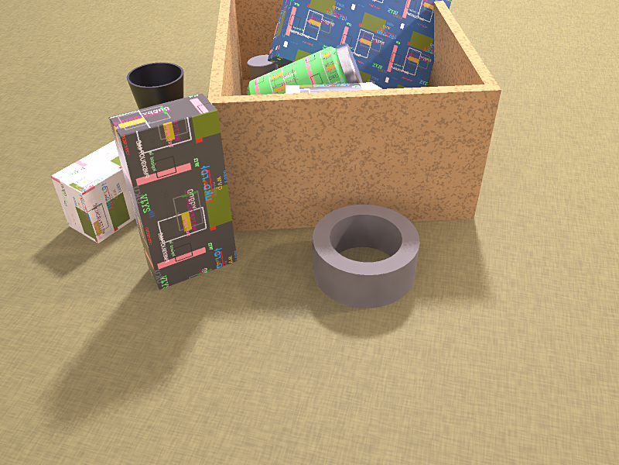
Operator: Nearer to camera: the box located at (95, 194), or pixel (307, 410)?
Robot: pixel (307, 410)
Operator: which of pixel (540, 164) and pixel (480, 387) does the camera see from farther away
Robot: pixel (540, 164)
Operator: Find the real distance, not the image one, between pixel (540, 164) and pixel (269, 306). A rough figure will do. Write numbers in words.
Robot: forty-three centimetres
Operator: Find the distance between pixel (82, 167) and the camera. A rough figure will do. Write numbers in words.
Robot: sixty-nine centimetres
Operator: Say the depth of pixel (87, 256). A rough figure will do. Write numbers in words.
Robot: sixty-eight centimetres
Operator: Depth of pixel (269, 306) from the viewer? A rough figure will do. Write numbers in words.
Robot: sixty-two centimetres
